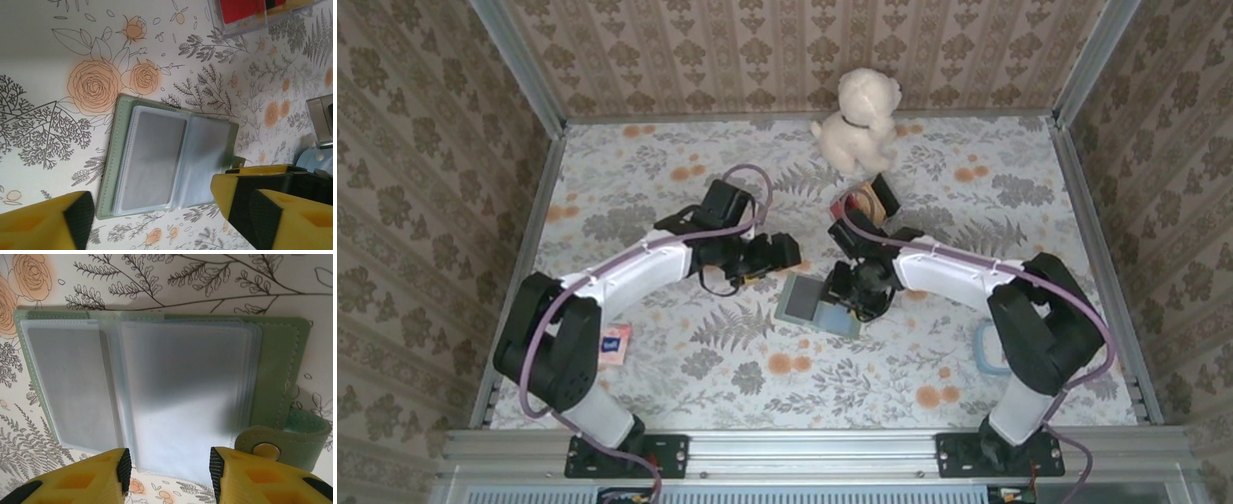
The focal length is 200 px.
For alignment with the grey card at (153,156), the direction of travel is left.
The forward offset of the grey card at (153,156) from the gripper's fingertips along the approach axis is 3 inches.
